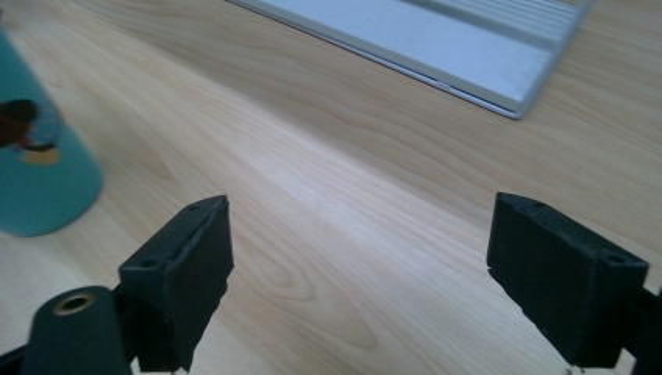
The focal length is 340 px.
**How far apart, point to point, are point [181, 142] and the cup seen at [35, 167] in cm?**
8.1 cm

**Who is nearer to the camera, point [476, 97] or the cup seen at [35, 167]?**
The cup seen at [35, 167]

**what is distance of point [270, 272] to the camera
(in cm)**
18.0 cm

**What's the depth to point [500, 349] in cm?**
15.9 cm

